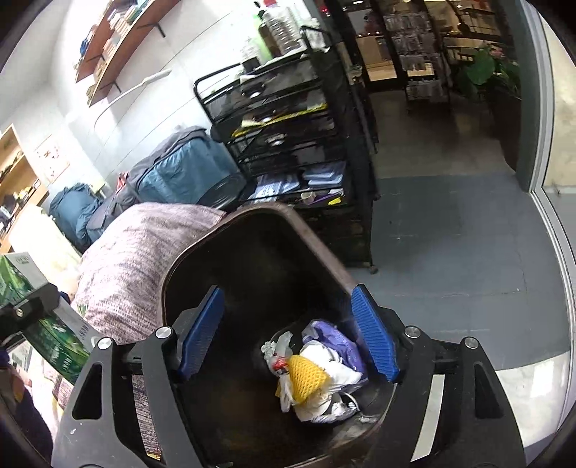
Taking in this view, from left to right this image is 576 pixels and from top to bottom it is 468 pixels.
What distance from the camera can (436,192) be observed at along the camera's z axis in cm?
101.7

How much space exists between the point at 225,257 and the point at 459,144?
1804 millimetres

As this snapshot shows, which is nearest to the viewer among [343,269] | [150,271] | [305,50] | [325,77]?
[343,269]

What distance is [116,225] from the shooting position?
36.7cm

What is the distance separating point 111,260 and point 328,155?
1.797 feet

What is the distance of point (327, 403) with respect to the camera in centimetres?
28.4

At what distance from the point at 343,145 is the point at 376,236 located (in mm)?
590

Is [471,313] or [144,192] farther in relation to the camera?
[144,192]

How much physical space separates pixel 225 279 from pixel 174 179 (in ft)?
2.500

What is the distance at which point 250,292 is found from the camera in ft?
1.173

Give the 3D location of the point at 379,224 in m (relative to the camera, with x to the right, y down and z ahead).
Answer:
(0.447, -0.043, 1.037)

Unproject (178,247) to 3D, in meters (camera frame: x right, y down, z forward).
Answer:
(-0.185, 0.025, 0.336)

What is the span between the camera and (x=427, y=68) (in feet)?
5.094

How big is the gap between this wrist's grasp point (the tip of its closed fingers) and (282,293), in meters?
0.266

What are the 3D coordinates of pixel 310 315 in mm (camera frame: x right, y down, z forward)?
(44, 168, 432)

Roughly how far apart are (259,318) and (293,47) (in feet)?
1.951

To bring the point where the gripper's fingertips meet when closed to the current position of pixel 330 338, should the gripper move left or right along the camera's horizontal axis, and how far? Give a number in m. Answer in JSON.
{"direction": "right", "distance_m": 0.069}

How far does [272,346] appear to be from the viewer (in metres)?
0.420

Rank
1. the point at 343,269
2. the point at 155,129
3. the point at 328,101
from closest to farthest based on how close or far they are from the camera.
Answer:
the point at 343,269
the point at 328,101
the point at 155,129

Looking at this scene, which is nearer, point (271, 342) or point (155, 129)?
point (271, 342)

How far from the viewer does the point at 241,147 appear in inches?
25.96

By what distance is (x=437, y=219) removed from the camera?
90.2cm

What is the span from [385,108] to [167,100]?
2.270 meters

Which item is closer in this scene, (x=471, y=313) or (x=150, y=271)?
(x=150, y=271)

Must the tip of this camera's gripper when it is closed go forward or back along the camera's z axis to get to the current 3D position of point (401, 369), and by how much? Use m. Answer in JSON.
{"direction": "back", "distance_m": 0.074}

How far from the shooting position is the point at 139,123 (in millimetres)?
1253

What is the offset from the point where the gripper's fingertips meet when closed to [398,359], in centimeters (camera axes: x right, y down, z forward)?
(3.7, 0.7, -6.9)
